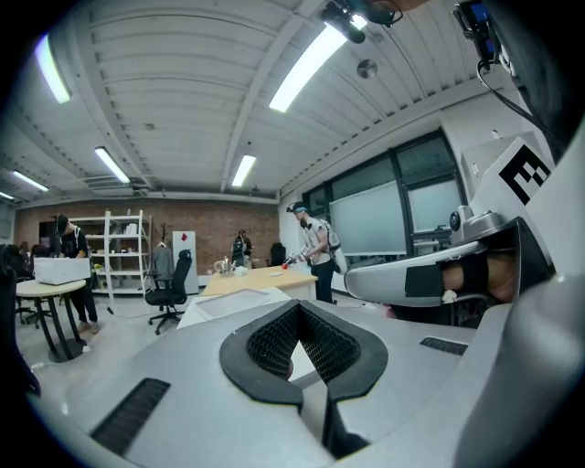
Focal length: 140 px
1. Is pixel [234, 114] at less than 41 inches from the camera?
Nope.
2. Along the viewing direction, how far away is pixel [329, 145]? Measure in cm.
Around 238.0 centimeters.
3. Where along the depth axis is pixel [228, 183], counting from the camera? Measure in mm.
Around 3528 millimeters.
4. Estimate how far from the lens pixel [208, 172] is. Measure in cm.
Around 280.8 centimeters.
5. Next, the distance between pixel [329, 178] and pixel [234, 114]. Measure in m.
Around 2.451 meters.
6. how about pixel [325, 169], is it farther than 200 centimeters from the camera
Yep.
